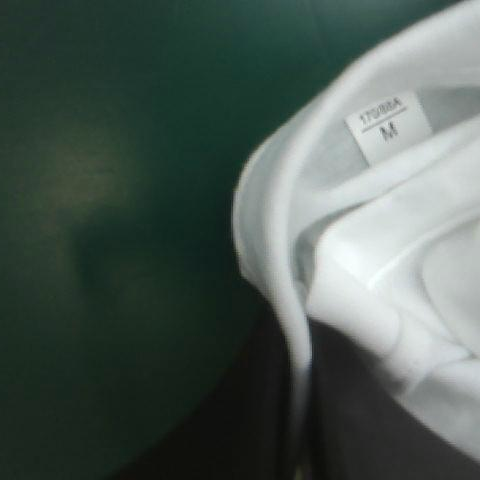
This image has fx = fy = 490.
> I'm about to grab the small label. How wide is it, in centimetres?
1.5 cm.
